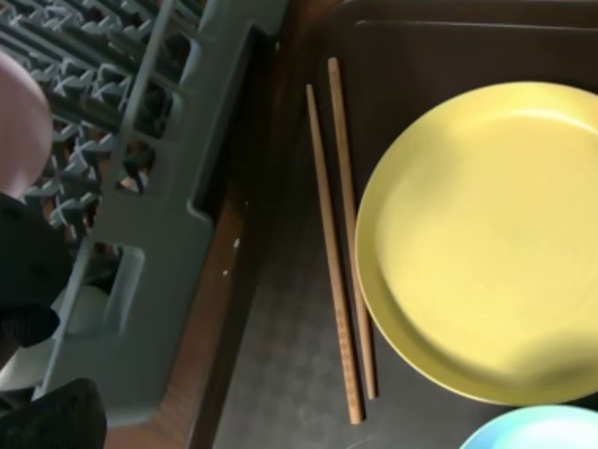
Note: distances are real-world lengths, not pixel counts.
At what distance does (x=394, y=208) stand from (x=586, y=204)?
11.5cm

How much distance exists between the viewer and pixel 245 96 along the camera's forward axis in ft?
1.347

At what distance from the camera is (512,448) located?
0.269m

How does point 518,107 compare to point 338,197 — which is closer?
point 518,107

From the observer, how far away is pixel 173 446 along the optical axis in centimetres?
38.8

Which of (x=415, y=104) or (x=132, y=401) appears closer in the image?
(x=415, y=104)

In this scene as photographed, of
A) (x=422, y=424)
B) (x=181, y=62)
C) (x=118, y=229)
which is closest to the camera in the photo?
(x=422, y=424)

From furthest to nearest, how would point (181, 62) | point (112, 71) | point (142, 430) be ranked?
point (112, 71), point (142, 430), point (181, 62)

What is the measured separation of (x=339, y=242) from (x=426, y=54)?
144mm

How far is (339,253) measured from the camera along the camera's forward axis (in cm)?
34.8

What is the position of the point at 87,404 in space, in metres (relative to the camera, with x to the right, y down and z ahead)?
(-0.038, 0.032, 0.094)

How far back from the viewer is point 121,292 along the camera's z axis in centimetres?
35.5

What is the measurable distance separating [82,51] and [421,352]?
38.7 centimetres

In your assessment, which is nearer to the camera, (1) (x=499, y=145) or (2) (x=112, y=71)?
(1) (x=499, y=145)

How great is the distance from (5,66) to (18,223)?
0.168 metres

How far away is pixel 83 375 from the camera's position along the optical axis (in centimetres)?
33.7

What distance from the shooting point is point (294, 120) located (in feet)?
1.279

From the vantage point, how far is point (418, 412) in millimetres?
303

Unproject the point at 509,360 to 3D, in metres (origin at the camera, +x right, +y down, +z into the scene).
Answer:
(0.122, 0.079, 0.283)

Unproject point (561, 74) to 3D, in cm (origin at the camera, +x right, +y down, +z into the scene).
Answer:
(16.3, -9.4, 30.4)

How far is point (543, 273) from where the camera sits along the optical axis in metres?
0.283

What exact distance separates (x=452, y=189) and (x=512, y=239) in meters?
0.049

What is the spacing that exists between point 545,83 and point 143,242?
0.274 m
